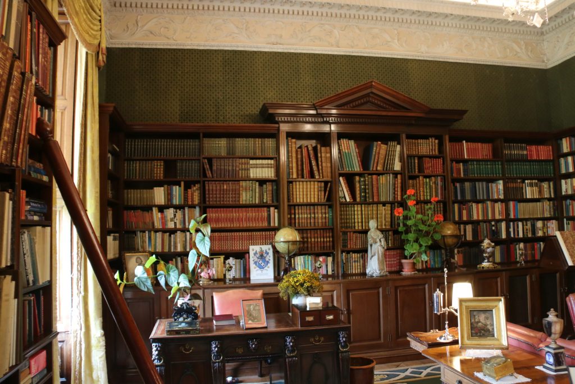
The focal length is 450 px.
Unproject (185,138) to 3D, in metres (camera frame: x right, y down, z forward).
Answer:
(-1.23, -0.64, 5.43)

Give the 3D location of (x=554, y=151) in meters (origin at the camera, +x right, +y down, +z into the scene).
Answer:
(3.68, -0.56, 6.24)

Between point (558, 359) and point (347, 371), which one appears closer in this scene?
point (558, 359)

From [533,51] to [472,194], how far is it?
2.51m

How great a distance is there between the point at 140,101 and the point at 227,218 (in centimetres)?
180

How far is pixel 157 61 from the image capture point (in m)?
5.55

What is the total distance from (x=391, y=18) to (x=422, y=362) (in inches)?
171

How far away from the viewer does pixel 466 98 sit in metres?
6.36

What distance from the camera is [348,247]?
5.38 m

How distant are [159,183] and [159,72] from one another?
4.50 ft

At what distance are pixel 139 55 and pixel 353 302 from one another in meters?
3.87

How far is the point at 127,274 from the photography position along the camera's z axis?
4559 mm

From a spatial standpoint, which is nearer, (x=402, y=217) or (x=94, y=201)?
(x=94, y=201)

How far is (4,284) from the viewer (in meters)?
1.68

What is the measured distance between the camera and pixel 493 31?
648 cm

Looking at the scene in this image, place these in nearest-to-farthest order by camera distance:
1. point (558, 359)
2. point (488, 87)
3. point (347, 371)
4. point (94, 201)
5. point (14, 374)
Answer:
point (14, 374) < point (558, 359) < point (347, 371) < point (94, 201) < point (488, 87)

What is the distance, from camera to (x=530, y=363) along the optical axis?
9.05ft

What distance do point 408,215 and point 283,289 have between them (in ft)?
7.86

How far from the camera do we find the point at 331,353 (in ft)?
11.2

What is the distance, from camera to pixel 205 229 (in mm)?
3920

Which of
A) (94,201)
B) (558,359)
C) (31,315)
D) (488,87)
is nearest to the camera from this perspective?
(31,315)

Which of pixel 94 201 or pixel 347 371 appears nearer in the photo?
pixel 347 371

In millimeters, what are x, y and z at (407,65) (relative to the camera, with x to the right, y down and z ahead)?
(1645, -1725, 6176)
